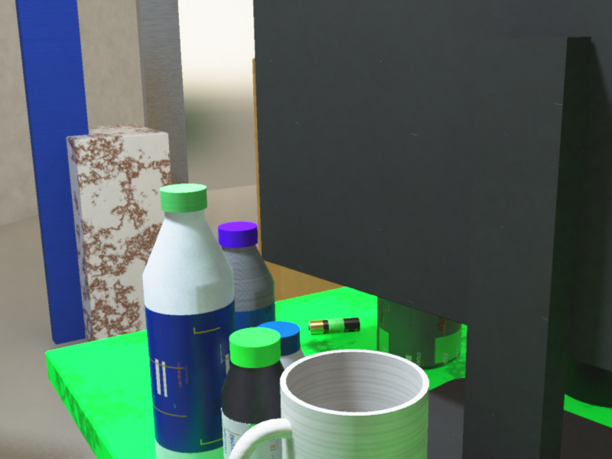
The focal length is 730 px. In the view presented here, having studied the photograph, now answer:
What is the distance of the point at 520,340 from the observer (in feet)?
1.419

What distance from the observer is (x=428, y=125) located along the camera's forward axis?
489 millimetres

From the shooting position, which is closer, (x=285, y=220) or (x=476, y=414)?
(x=476, y=414)

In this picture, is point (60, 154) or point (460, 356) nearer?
point (460, 356)

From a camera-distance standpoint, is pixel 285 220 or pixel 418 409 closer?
pixel 418 409

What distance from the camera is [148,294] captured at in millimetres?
477

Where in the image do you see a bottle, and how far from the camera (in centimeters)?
[252, 389], 42.4 centimeters

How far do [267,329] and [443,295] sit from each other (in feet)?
0.435

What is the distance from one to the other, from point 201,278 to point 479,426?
0.200 m

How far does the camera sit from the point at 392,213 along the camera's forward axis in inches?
20.77

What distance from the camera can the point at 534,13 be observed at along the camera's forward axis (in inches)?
16.46

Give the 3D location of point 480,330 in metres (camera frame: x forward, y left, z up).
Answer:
(0.454, -0.107, -0.063)

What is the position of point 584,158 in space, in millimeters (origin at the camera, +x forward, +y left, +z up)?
(411, -156, 40)

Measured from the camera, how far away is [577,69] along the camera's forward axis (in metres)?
0.391

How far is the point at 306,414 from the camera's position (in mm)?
373

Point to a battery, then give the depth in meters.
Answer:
[333, 326], 0.722 meters

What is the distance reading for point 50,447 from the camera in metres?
1.925

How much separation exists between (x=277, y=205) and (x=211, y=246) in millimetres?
155

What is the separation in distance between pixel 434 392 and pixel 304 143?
223 mm
